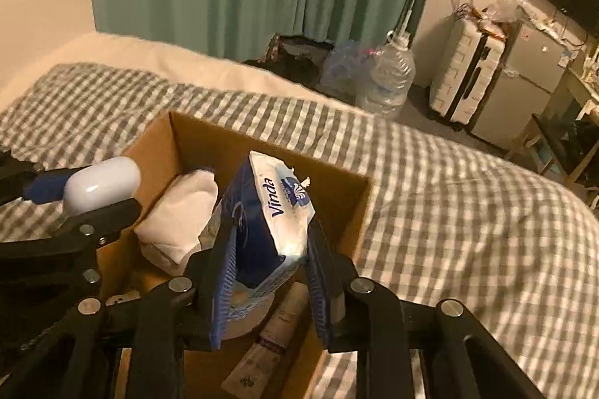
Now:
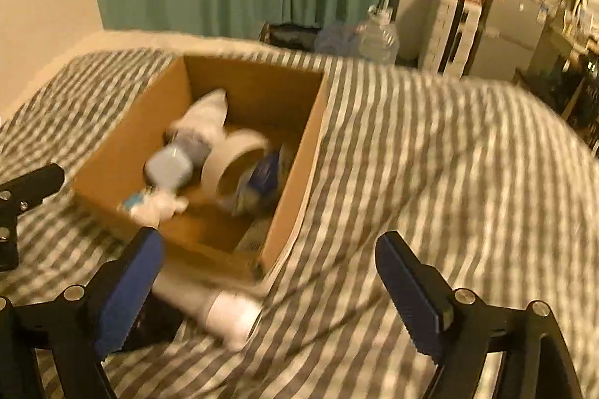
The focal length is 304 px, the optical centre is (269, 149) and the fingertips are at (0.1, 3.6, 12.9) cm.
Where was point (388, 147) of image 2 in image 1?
[425, 267]
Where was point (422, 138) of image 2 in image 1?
[464, 259]
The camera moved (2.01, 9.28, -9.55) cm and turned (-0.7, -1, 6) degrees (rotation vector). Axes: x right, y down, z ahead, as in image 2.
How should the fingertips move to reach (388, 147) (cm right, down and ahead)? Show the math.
In image 1: (425, 267)
Lens distortion: too large to triangulate
Depth: about 33.0 cm
Right of the camera: about 13.6 cm
Down from the camera: about -0.3 cm
Offset = (right, down, depth) - fingertips = (13.6, -0.3, 33.0) - (0.1, 3.6, 12.9) = (13.5, -3.9, 20.1) cm
Would closing now pinch that exact spot? no
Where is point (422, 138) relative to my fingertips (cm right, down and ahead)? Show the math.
In image 1: (464, 259)
Lens distortion: too large to triangulate
Depth: about 32.0 cm
Right of the camera: about 17.7 cm
Down from the camera: about -1.3 cm
Offset = (right, down, depth) - fingertips = (17.7, -1.3, 32.0) - (0.1, 3.6, 12.9) = (17.6, -4.9, 19.1) cm
Would closing now pinch that exact spot? no
